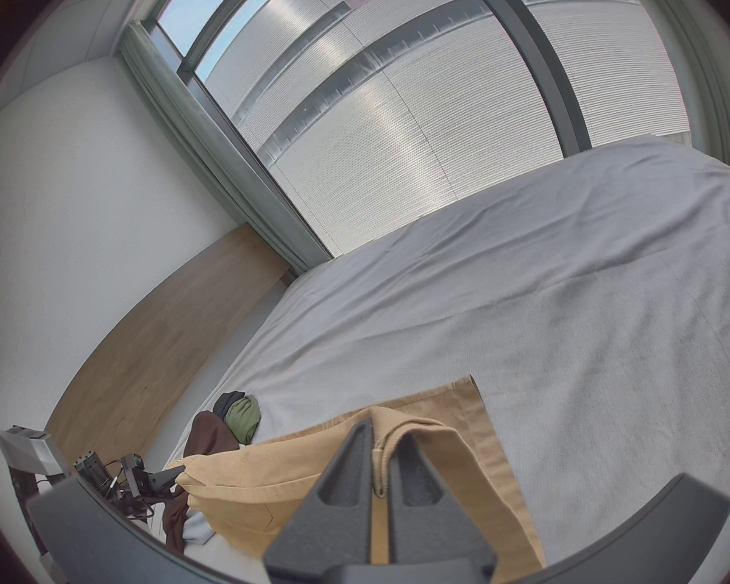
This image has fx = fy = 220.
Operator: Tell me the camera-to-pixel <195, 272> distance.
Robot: About 912mm
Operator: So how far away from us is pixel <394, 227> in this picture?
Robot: About 1119mm
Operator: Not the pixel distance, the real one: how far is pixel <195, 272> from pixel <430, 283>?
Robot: About 1063mm
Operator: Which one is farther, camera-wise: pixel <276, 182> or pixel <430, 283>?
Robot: Pixel <276, 182>
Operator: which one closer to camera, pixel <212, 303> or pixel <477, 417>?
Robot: Pixel <477, 417>
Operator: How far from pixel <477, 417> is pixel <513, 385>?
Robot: About 55mm
